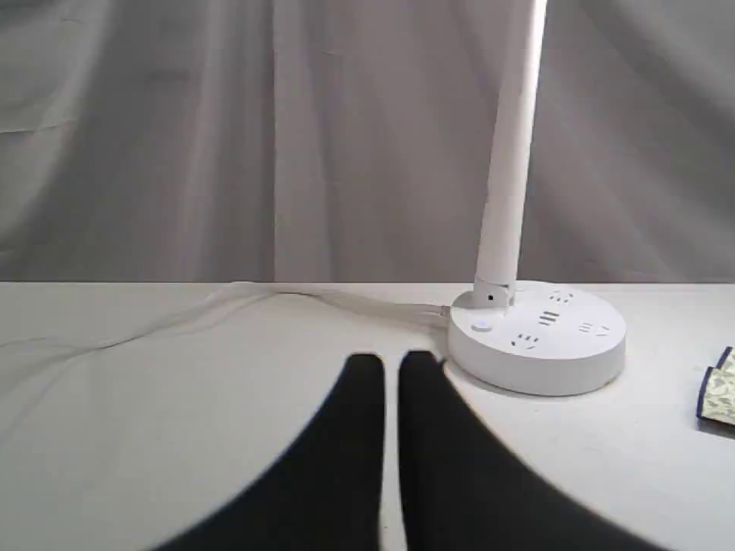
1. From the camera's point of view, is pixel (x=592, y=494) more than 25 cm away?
Yep
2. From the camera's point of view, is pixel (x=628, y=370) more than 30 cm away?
Yep
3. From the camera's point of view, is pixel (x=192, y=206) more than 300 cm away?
Nope
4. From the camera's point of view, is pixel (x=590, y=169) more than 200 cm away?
Nope
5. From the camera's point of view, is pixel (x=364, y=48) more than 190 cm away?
Nope
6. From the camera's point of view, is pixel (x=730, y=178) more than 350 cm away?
Nope
